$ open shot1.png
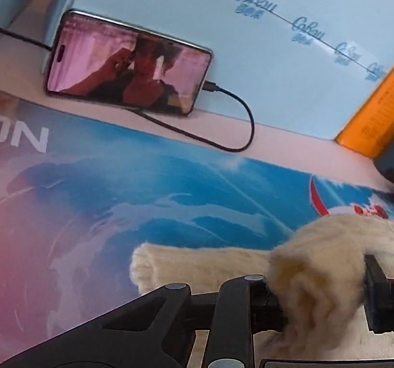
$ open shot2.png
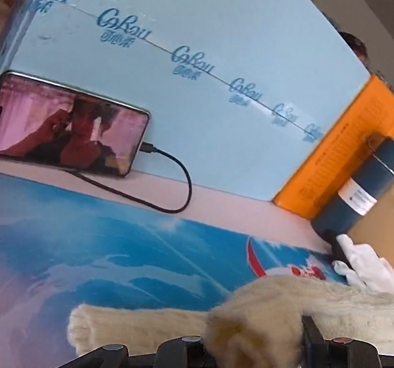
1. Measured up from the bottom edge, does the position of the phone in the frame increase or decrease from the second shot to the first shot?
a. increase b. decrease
a.
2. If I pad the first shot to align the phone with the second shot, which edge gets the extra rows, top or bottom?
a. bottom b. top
b.
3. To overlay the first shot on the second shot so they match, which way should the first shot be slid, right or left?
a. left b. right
a.
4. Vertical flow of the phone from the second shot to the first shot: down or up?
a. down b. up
b.
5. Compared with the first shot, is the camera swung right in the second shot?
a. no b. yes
b.
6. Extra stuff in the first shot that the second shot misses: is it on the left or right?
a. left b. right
a.
